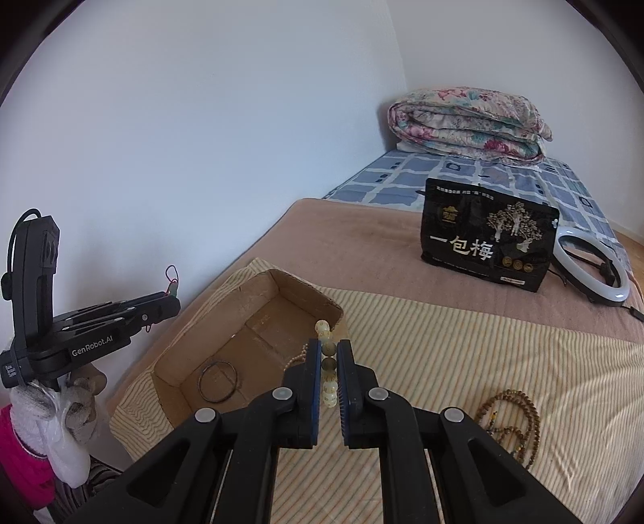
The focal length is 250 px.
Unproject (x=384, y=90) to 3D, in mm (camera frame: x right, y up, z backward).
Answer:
(289, 912, -914)

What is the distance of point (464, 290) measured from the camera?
1.174 feet

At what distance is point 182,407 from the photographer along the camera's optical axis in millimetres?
279

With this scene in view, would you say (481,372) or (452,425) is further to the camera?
(481,372)

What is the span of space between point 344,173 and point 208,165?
0.530 metres

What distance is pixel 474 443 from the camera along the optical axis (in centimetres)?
5.2

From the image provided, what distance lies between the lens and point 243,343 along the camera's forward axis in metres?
0.366

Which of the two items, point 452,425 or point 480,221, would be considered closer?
point 452,425

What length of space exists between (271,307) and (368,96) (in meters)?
0.967

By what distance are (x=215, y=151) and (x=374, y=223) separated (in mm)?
393

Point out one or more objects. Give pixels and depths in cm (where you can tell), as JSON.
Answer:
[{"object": "folded quilt", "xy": [467, 120], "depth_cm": 74.5}, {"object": "ring light", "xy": [592, 265]}, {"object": "cream bead bracelet", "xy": [324, 330]}, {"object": "black snack bag", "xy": [488, 238], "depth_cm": 33.1}, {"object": "pearl strand", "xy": [298, 358]}, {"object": "dark bangle", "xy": [217, 381]}]

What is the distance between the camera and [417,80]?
1.031m

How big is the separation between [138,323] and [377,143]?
112.2cm

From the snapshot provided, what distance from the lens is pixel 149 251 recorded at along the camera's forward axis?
39.3 cm

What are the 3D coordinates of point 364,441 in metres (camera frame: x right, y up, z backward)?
(0.013, -0.052, -0.067)

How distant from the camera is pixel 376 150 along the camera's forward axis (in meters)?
0.986

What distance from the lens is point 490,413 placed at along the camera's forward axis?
0.211 meters

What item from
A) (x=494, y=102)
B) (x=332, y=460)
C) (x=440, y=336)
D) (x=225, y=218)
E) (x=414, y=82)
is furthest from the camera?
(x=414, y=82)
